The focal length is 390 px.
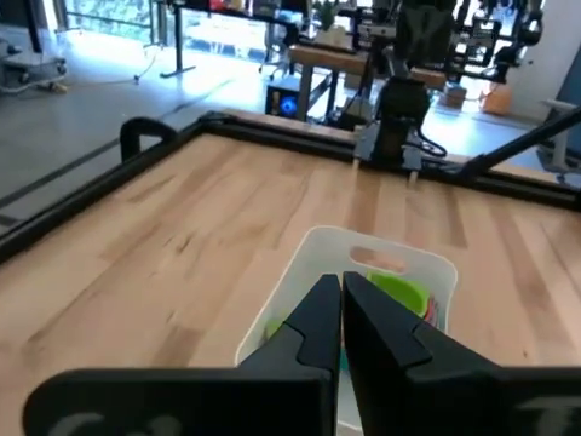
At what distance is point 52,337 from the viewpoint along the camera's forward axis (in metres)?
0.322

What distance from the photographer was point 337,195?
2.109ft

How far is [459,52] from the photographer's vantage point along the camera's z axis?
1.844 feet

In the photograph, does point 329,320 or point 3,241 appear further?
point 3,241

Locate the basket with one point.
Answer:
(362,268)

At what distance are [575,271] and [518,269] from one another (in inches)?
3.51

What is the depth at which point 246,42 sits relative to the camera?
401.0 cm

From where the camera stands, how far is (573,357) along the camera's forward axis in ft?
1.272

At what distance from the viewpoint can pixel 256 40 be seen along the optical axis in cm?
397.7

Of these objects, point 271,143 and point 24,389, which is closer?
point 24,389

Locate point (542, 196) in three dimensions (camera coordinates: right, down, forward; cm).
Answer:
(47.5, -4.0, 71.9)

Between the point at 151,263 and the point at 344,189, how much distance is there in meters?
0.359

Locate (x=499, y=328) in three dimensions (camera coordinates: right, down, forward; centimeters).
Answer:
(22.5, 12.0, 41.2)

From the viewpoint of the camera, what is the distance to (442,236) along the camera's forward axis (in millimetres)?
571

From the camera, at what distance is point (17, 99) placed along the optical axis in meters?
3.118

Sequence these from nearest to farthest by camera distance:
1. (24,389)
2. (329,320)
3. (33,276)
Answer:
(329,320), (24,389), (33,276)

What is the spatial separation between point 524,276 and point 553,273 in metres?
0.054

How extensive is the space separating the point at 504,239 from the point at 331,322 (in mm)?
607
